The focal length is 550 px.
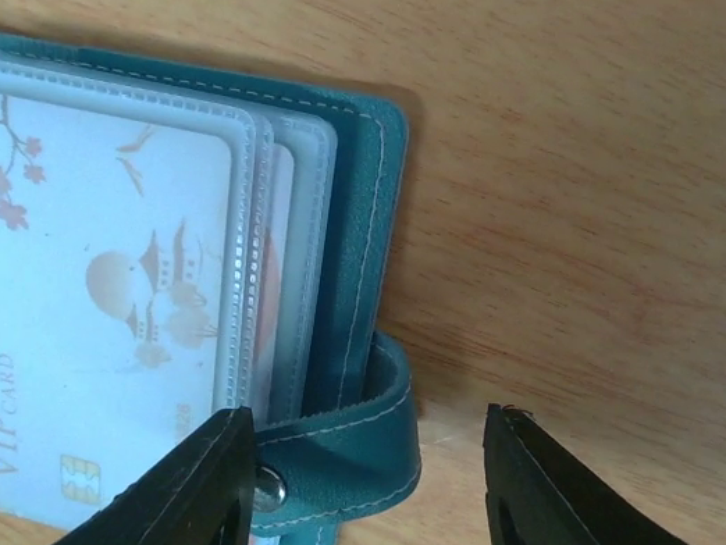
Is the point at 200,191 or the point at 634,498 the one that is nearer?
the point at 200,191

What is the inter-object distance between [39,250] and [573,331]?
9.5 centimetres

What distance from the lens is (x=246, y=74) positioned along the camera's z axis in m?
0.090

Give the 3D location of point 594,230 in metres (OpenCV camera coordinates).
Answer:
(0.039, -0.007, 0.091)

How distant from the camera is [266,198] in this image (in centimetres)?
8.6

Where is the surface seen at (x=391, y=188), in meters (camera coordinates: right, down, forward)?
(0.005, -0.014, 0.090)

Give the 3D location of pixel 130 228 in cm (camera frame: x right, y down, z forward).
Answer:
(-3.8, -0.7, 9.0)

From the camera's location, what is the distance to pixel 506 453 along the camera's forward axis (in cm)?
8.6

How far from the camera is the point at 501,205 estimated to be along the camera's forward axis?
0.092 meters

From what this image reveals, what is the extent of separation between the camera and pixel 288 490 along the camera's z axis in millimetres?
96

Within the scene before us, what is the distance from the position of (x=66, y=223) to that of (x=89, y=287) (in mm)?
12

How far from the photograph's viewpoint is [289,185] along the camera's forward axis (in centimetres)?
8.6

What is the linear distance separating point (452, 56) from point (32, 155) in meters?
0.070

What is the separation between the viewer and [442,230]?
0.313ft

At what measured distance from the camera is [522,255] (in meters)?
0.095

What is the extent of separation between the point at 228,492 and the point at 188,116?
0.058 m

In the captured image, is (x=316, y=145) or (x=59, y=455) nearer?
(x=316, y=145)

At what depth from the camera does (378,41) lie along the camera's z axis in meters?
0.086

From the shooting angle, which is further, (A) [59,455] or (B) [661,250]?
(A) [59,455]

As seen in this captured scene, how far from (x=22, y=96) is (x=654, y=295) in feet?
0.360

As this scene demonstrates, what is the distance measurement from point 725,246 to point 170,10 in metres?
0.100
